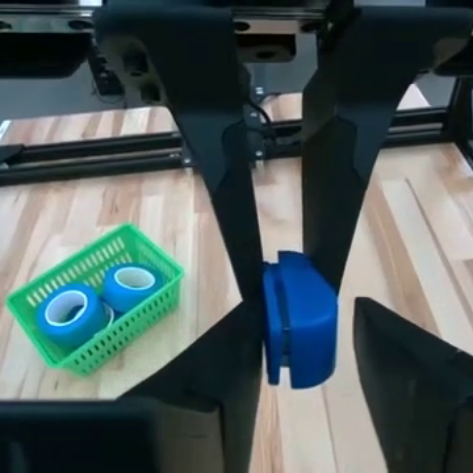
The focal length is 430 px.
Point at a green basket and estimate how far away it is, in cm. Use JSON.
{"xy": [121, 247], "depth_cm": 50.0}
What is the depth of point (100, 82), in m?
2.323
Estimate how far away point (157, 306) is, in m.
0.448
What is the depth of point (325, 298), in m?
0.097
